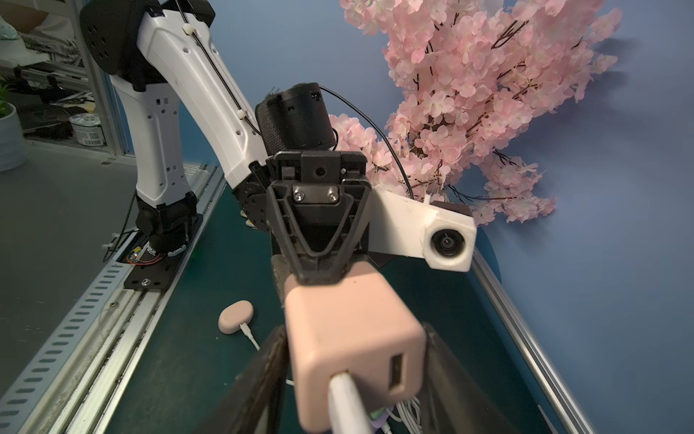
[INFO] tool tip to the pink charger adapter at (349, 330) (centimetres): 1.9
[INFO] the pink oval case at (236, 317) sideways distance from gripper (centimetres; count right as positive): -20.9
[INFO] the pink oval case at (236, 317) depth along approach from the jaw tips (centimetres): 25.0
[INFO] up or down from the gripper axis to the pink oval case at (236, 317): down
